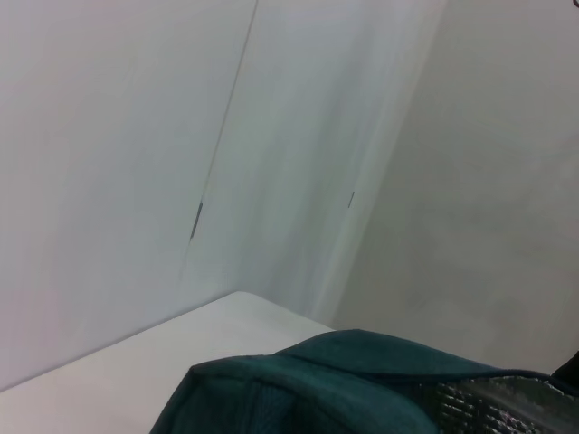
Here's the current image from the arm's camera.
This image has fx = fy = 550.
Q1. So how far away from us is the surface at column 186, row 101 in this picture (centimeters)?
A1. roughly 50 cm

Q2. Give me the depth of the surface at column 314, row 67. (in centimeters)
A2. roughly 75 cm

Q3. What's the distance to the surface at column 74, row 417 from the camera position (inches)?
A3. roughly 17 in

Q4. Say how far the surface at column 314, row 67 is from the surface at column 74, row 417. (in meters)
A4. roughly 0.52 m

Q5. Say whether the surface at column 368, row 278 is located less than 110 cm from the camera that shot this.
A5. nope

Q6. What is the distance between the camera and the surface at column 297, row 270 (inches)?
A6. roughly 42 in

